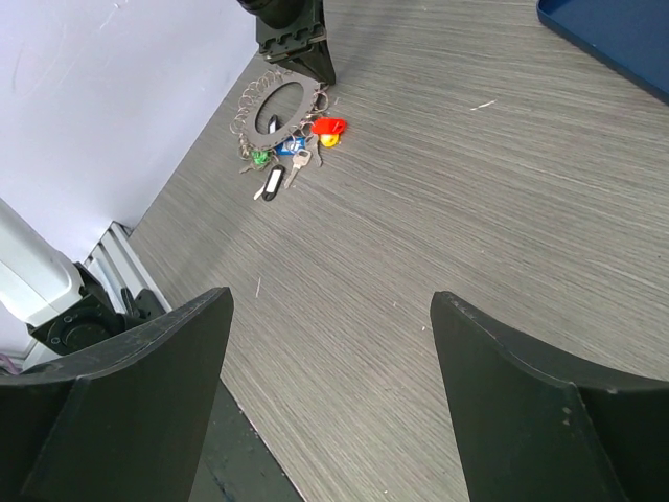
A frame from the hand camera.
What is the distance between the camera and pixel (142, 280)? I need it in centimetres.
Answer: Roughly 58.7 centimetres from the viewpoint.
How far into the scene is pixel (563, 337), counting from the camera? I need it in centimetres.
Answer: Around 27.5 centimetres.
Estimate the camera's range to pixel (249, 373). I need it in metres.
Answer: 0.415 metres, roughly.
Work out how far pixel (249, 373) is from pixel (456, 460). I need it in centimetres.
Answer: Around 21.7 centimetres.
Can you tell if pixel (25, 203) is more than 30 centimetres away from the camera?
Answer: Yes
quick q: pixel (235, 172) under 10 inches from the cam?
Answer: No
